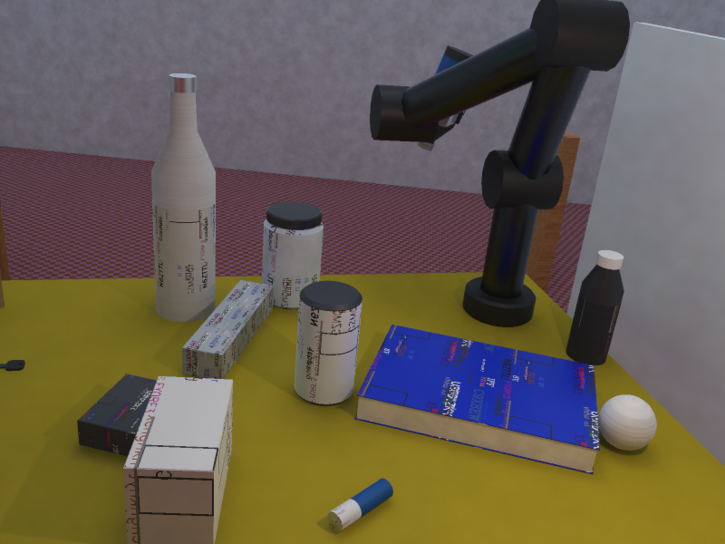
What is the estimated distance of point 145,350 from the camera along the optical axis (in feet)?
2.76

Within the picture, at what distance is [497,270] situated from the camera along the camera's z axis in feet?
3.17

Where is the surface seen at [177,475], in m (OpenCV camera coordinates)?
(-0.141, 0.155, 0.544)

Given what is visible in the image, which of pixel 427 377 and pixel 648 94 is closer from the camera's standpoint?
pixel 427 377

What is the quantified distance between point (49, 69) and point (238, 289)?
3.63 metres

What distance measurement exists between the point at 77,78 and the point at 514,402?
12.751 feet

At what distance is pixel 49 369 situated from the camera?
31.05 inches

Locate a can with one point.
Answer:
[327, 342]

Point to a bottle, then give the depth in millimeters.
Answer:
[596,310], 873 millimeters

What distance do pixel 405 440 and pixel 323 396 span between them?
10.0cm

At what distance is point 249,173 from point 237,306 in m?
3.33

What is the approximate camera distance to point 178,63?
3.95 meters

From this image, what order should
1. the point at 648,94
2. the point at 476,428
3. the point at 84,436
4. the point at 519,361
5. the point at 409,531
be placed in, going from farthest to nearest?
the point at 648,94 > the point at 519,361 > the point at 476,428 > the point at 84,436 > the point at 409,531

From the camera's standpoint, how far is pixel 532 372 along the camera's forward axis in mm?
816

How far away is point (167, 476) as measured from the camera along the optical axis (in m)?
0.54

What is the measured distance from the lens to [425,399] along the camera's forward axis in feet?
2.45

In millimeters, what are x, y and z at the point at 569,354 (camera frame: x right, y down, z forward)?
(265, 106, 917)

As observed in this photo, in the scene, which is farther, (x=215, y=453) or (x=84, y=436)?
(x=84, y=436)

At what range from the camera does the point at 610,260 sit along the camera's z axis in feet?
2.81
